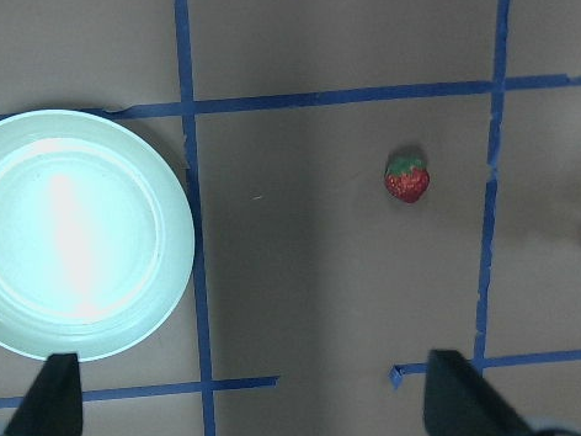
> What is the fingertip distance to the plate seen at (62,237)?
31.9 centimeters.
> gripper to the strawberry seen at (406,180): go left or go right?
Right.
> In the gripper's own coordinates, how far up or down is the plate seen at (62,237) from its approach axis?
Down 2.8 centimeters.
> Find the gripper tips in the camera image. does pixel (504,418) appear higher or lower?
Lower.
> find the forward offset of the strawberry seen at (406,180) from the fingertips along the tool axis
28.2 centimeters.
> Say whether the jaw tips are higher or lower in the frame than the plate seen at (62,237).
Lower.
